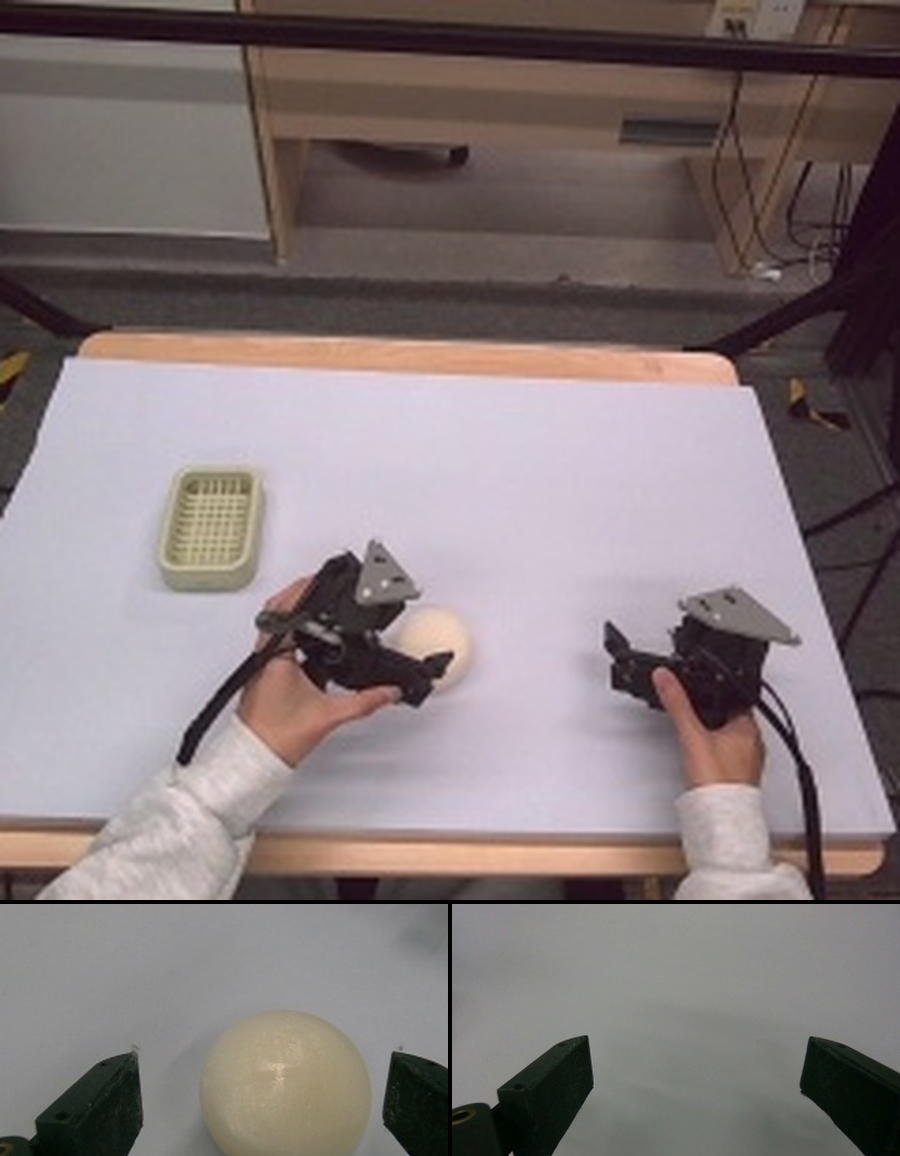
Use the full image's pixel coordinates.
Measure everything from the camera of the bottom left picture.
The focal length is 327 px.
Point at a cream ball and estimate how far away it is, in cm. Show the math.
Pixel: (286, 1094)
Edge pixels: (199, 1096), (370, 1096)
Apparent span = 370 − 199 = 171 px
Physical span ≈ 6.4 cm
Distance = focal length × physical span ÷ apparent span = 327 × 6.4 ÷ 171 = 12.2 cm
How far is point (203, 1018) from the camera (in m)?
0.172
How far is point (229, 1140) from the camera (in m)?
0.114
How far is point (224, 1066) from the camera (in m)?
0.122
